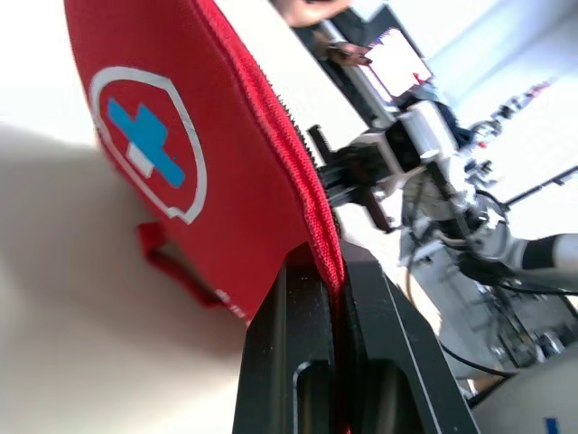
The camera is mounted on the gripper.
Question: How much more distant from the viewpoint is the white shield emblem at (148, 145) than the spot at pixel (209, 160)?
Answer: 29 millimeters.

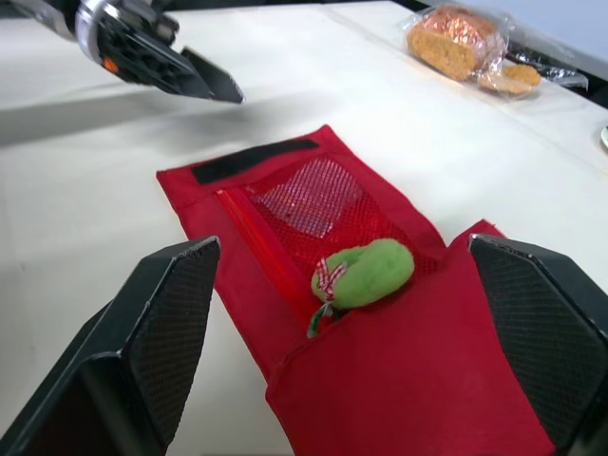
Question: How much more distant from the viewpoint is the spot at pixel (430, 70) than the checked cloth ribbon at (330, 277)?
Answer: 335 millimeters.

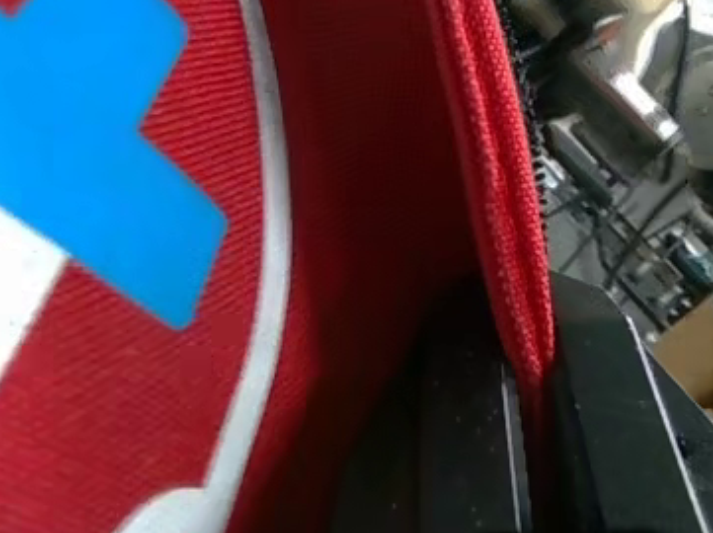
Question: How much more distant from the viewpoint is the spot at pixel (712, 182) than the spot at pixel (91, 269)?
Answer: 271 millimeters.

